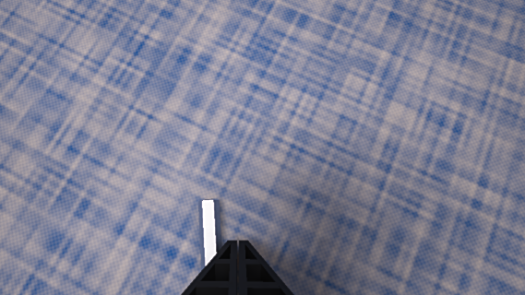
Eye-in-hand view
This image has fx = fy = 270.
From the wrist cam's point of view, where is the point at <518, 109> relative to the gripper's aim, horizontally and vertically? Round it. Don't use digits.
fourteen centimetres right; six centimetres up
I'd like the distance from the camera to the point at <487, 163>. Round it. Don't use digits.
thirteen centimetres
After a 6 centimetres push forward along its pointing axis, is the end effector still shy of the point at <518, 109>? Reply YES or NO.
NO
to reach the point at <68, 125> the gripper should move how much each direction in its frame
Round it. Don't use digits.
nine centimetres left; five centimetres up; three centimetres forward
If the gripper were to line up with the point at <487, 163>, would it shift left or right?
right
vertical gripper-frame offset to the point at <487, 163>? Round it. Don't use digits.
three centimetres up
